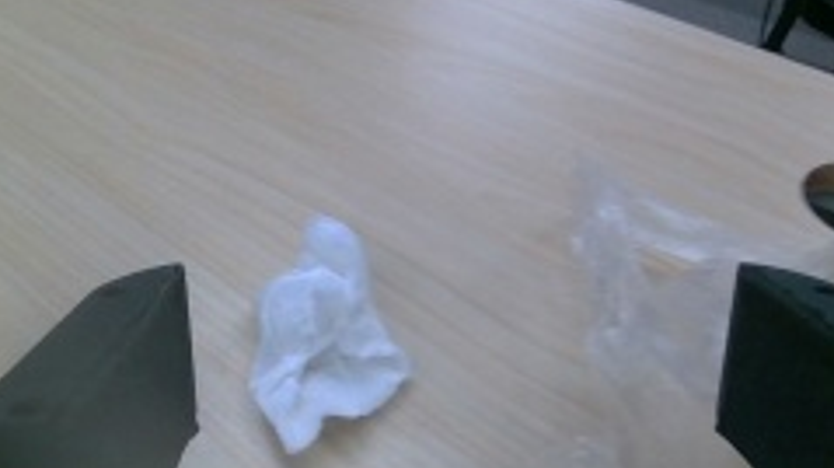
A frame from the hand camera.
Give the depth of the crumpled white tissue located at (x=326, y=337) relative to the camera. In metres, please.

The camera is 0.27 m from the crumpled white tissue located at (x=326, y=337).

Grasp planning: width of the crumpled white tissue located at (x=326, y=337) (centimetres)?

5 cm

